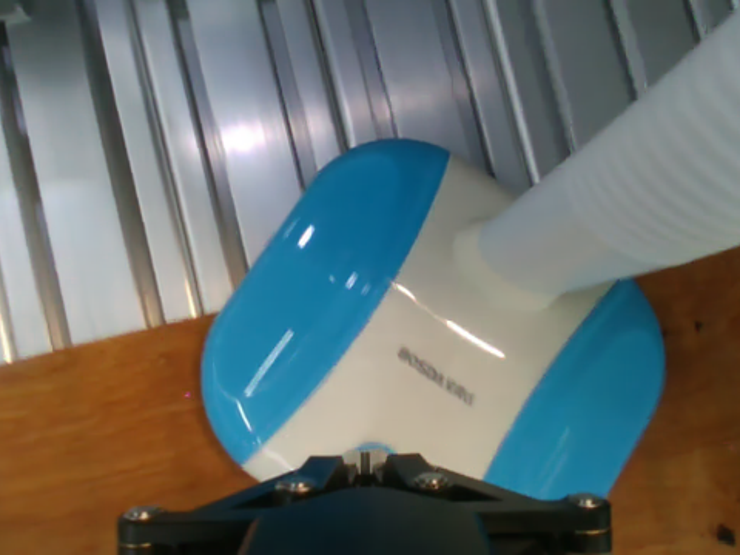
From the spot at pixel column 409, row 329, how far is the spot at pixel column 489, row 475? Use a full sentence. The actual distance between the spot at pixel column 409, row 329 and the spot at pixel column 489, row 475 is close to 6.1 cm.
From the camera's point of view, is the spot at pixel column 409, row 329 or the spot at pixel column 347, row 84 farther away? Use a full sentence. Of the two, the spot at pixel column 347, row 84 and the spot at pixel column 409, row 329, the farther is the spot at pixel column 347, row 84.
Please determine how far apart the spot at pixel column 614, row 409 and the spot at pixel column 685, row 230 are. Use a full sentence. As the crow flies, the spot at pixel column 614, row 409 to the spot at pixel column 685, row 230 is 15.5 cm.
